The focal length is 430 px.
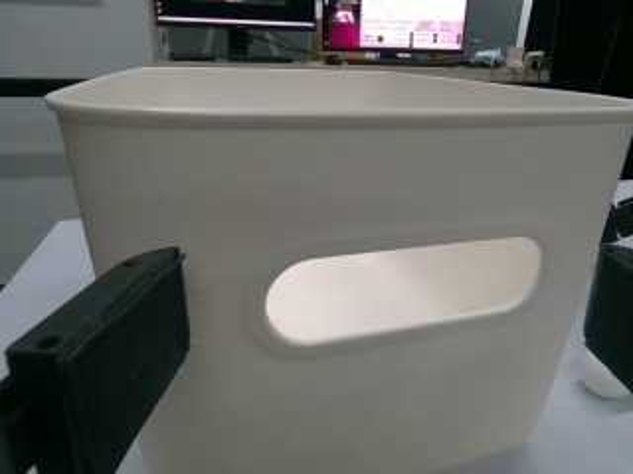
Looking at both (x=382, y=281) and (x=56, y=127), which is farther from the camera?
(x=56, y=127)

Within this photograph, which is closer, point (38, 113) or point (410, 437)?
point (410, 437)

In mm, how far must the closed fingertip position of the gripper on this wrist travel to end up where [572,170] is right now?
63

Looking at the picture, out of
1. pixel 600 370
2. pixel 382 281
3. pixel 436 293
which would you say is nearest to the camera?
pixel 600 370

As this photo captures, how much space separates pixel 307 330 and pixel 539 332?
140mm

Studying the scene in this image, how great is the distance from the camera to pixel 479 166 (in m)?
0.108

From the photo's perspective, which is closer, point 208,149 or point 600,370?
point 208,149

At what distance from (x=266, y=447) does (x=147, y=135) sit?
98mm

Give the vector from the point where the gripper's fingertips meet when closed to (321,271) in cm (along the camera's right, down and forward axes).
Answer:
(-1.2, 1.9, 21.8)

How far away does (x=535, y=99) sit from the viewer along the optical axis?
180mm

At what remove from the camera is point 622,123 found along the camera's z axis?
119 millimetres

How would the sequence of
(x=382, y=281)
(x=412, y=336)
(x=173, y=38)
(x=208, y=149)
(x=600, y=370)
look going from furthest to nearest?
(x=173, y=38)
(x=382, y=281)
(x=600, y=370)
(x=412, y=336)
(x=208, y=149)

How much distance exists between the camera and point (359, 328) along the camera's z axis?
258 millimetres

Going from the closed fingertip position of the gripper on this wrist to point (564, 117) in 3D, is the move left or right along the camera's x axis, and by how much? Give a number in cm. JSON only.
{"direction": "right", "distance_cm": 4.9}

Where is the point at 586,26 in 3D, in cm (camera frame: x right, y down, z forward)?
(79.8, -62.4, 121.6)

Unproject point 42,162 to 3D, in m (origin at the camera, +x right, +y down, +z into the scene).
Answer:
(-0.785, -0.213, 1.271)

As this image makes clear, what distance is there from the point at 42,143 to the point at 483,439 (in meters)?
1.418

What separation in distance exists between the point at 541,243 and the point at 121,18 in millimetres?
1351

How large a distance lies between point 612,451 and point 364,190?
0.181 m

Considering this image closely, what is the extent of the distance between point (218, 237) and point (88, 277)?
276 mm

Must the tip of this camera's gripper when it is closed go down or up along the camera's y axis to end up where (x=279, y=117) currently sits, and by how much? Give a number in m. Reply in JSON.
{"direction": "up", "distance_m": 0.033}

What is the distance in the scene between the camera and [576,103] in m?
0.158

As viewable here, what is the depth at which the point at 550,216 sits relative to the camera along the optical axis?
12.3 centimetres

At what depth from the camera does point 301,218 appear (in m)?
0.103

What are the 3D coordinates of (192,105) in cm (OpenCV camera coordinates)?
(-9.0, -9.6, 31.9)

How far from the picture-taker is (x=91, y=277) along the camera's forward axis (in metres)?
0.331

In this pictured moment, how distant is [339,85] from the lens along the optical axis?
34.2 centimetres
